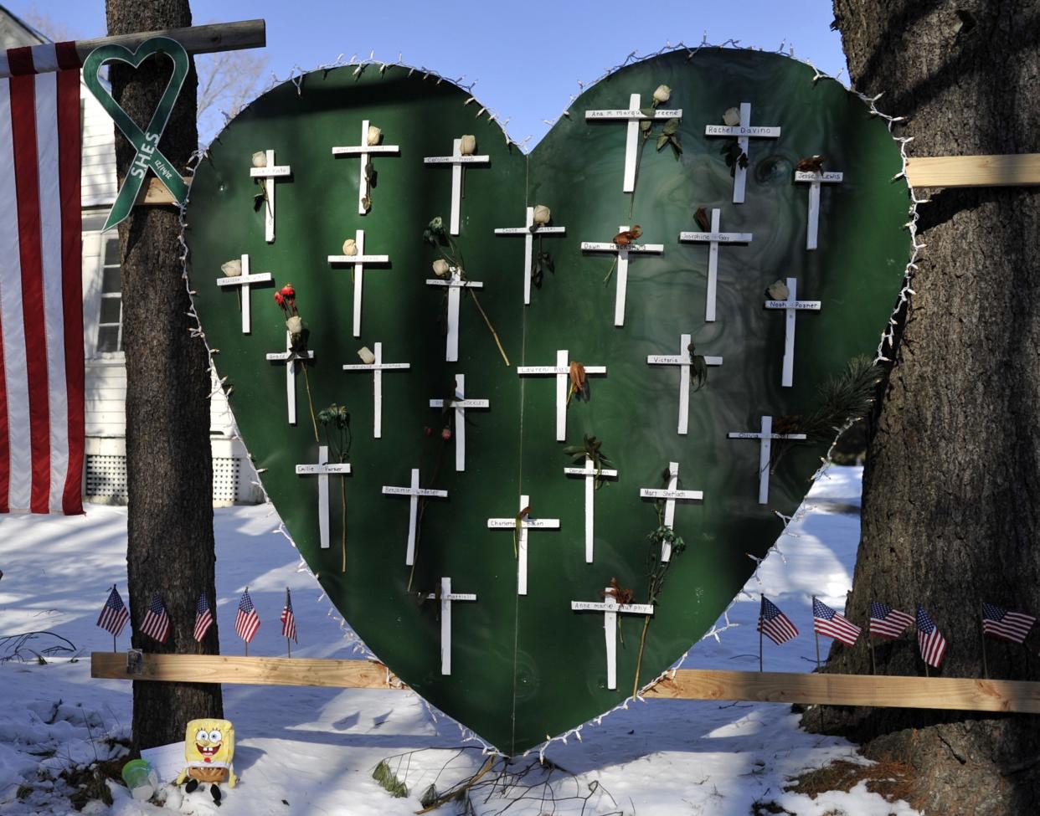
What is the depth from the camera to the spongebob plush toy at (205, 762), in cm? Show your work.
Edges: (216, 718), (216, 805)
Physical size parallel to the image plane ≈ 31.2 cm
Apparent size = 805 - 718 = 87 px
Focal length ≈ 880 px
Distance = focal length * physical size / apparent size = 880 * 31.2 / 87 = 315.6 cm
